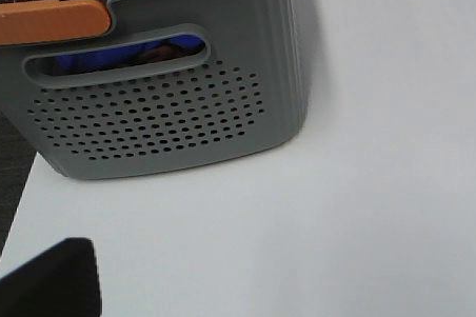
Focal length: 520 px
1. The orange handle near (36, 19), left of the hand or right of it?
left
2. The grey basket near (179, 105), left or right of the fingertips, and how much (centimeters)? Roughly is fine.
left 9
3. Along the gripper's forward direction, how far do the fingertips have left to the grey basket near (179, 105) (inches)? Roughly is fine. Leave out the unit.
11
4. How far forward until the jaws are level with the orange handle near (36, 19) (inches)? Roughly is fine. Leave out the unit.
8
